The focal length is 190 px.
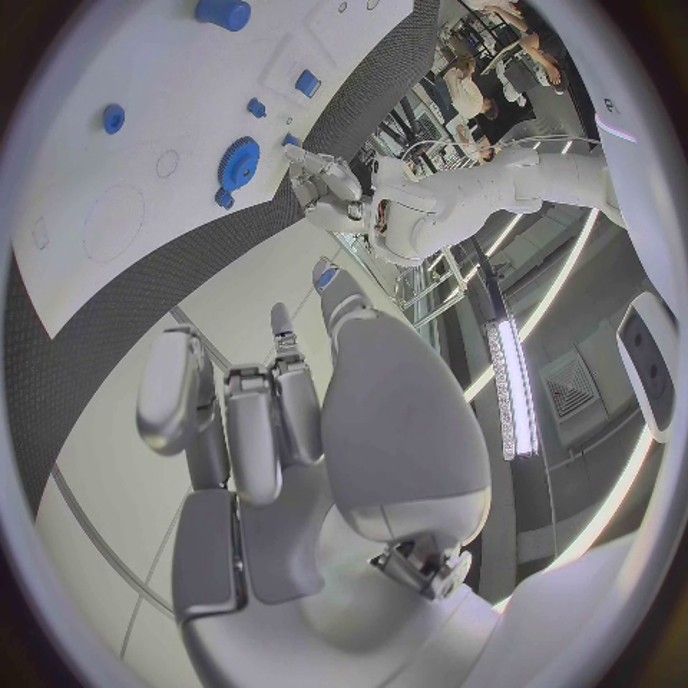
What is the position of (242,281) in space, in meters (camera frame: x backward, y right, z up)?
(-1.021, -0.546, 0.288)

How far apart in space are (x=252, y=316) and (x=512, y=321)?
122.9 cm

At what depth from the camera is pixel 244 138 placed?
0.163m

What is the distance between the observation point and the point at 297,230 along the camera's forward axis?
4.092 ft

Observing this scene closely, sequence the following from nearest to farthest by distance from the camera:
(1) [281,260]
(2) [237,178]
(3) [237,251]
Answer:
(2) [237,178] < (3) [237,251] < (1) [281,260]

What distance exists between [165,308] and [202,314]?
70.8cm

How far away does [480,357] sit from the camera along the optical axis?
2.281 metres

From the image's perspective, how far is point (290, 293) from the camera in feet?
4.165

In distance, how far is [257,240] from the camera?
45.0cm

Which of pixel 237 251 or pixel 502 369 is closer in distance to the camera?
pixel 237 251

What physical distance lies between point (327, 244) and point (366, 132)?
0.993 metres

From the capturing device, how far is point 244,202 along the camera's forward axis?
0.274 m

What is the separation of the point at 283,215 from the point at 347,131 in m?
0.249

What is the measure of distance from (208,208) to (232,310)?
87.1cm

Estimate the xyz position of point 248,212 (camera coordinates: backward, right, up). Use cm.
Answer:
(-31.4, -16.9, 19.9)

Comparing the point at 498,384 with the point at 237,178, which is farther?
the point at 498,384

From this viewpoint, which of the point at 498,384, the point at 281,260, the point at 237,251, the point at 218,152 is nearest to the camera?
the point at 218,152

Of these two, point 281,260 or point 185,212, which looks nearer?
point 185,212

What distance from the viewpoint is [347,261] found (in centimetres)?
138.4

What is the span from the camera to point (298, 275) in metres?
1.303

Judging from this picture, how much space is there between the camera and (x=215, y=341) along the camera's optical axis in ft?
2.914

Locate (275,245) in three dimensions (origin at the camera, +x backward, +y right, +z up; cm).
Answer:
(-115.6, -39.8, 50.8)

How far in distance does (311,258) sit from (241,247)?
1.004m
